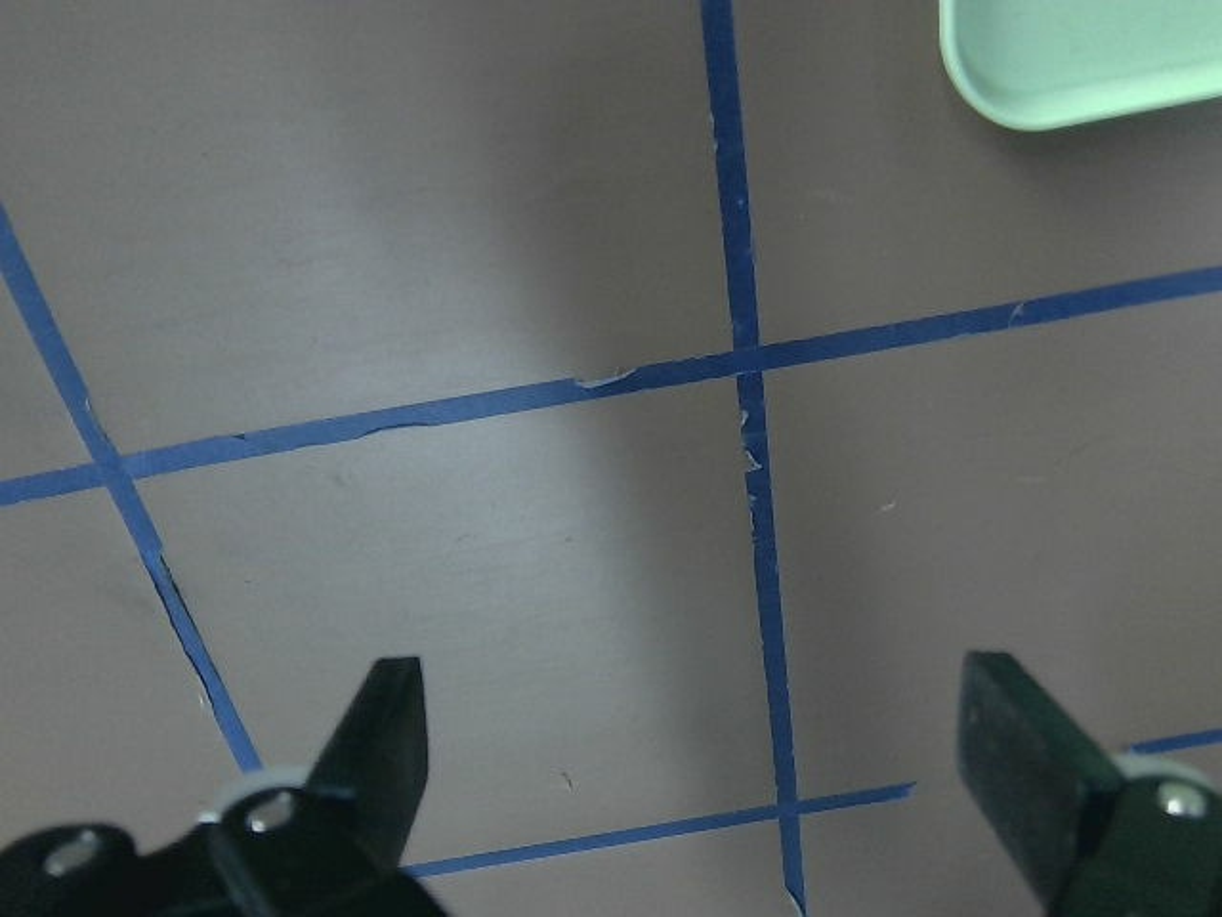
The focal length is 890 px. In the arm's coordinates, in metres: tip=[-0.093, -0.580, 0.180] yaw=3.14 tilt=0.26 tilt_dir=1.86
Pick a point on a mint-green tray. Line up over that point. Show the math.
Mint-green tray: pixel (1037, 65)
Going straight down, the gripper lands at: (629, 343)
Gap right in the picture: about 0.136 m
Gap up in the picture: about 0.089 m
Picture right, in the arm's axes = (cos(yaw), sin(yaw)) = (cos(3.14), sin(3.14)) = (-1.000, 0.002)
Picture up, in the arm's axes = (-sin(yaw), cos(yaw)) = (-0.002, -1.000)
Move = gap right * picture right + gap up * picture up = 0.136 * (-1.000, 0.002) + 0.089 * (-0.002, -1.000) = (-0.136, -0.089) m
Target = tip + move = (-0.093, -0.580) + (-0.136, -0.089) = (-0.229, -0.669) m
Distance to move = sqrt((-0.136)^2 + (-0.089)^2) = 0.163 m
Lined up already (within 0.02 m)? 0.163 >= 0.02, so no
